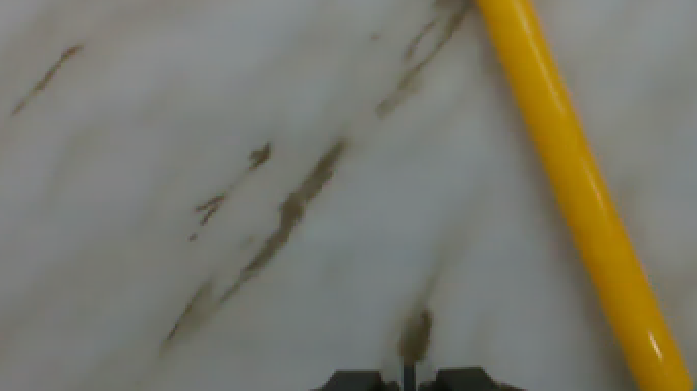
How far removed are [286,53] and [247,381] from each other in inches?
4.98

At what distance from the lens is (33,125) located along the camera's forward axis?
1.199ft

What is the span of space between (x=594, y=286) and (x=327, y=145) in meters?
0.116

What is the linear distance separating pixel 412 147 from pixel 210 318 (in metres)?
0.101

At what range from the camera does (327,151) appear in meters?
0.358

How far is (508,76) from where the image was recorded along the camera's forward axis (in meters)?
0.340

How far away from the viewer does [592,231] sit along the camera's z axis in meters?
0.333

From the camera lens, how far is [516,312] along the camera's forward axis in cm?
35.4

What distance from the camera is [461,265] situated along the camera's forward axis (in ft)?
1.164

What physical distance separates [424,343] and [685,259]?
0.346 feet

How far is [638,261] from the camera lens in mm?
335

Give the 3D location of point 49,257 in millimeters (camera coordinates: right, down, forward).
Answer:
(-113, 23, 366)

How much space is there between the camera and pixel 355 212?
0.357 meters

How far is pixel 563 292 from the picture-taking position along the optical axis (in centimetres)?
35.2

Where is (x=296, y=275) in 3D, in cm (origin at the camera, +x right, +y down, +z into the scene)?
(-2.0, 3.1, 35.9)

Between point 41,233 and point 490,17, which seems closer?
point 490,17

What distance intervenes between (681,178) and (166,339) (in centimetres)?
20.7

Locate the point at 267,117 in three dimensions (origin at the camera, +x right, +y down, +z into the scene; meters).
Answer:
(-0.031, -0.030, 0.359)

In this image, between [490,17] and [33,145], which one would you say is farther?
[33,145]

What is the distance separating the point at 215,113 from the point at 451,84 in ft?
0.303
